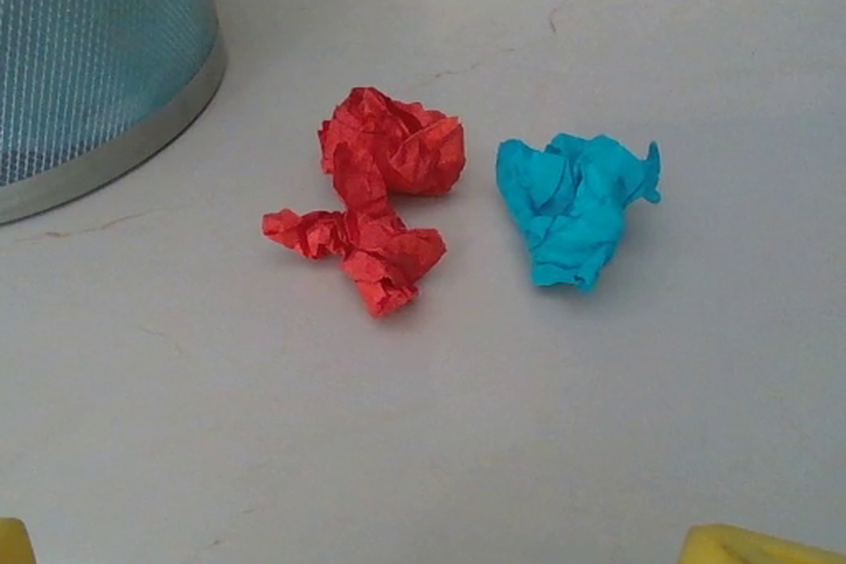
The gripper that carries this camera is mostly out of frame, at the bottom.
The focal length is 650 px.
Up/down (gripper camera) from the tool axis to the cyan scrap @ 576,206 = Up.
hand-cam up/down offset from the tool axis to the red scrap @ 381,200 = 7 mm up.
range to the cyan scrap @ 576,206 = 203 mm.
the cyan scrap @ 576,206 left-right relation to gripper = Right.
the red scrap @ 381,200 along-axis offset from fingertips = 156 mm.
